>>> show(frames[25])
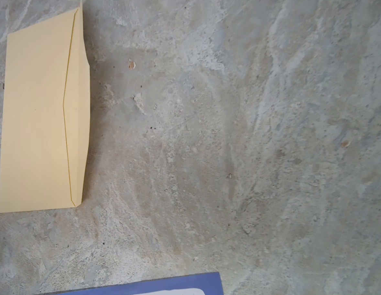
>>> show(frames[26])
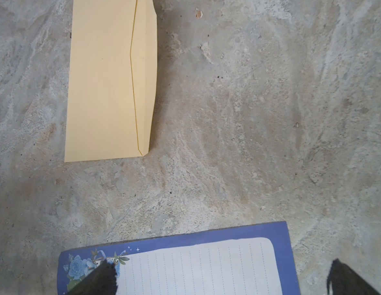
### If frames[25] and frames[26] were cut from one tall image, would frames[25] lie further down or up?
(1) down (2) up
2

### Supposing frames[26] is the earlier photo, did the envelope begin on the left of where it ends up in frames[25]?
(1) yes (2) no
2

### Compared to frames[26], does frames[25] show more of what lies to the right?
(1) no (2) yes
2

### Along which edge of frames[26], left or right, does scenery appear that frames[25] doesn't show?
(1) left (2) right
1

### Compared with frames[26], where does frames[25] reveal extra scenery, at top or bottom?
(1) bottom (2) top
2

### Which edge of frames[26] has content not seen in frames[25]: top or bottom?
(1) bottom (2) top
1

